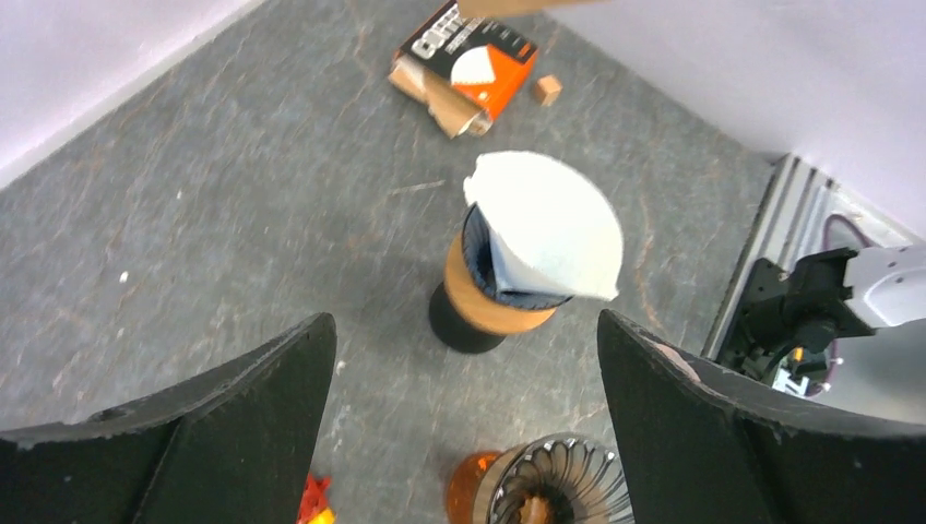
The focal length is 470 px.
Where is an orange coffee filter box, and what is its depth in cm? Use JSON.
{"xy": [464, 59], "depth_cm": 57.1}
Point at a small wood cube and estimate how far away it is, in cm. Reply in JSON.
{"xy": [548, 86], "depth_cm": 62.3}
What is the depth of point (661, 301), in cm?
57.3
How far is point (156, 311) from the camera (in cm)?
44.8
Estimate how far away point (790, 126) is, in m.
0.69
